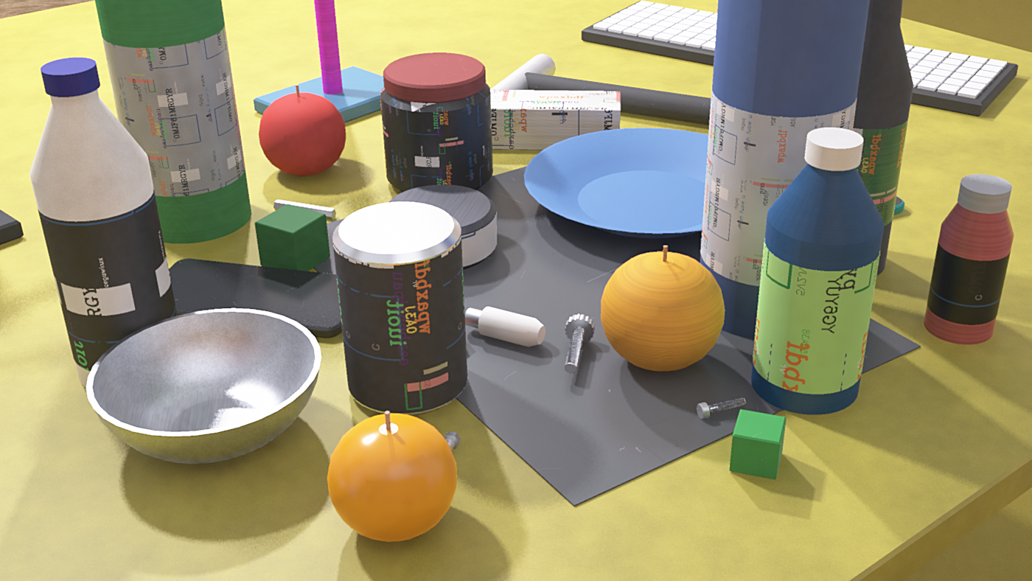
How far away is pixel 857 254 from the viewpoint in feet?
2.146

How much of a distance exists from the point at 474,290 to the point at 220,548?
0.289 m

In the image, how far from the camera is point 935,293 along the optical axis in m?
0.771

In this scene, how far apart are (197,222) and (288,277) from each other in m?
0.110

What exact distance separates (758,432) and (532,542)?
0.139 metres

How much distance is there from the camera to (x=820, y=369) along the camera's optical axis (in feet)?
2.261

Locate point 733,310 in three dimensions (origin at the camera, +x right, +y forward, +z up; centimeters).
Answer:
(14.2, 77.6, -1.3)

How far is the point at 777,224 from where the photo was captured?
0.667 metres

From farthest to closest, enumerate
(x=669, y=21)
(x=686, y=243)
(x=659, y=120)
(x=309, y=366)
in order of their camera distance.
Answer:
1. (x=669, y=21)
2. (x=659, y=120)
3. (x=686, y=243)
4. (x=309, y=366)

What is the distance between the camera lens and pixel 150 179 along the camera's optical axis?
705mm

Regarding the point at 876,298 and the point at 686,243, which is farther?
the point at 686,243

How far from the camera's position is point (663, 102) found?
1101 mm

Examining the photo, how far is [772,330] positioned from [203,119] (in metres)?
0.445

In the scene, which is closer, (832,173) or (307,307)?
(832,173)

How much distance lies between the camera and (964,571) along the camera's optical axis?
5.346 ft

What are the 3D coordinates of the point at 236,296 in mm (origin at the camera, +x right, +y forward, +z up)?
(-193, 822, -4)

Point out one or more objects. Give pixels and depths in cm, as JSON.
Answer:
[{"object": "plug", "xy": [506, 326], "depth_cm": 77.0}, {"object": "bottle", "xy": [817, 281], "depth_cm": 66.1}]

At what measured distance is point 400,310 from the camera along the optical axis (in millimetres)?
670
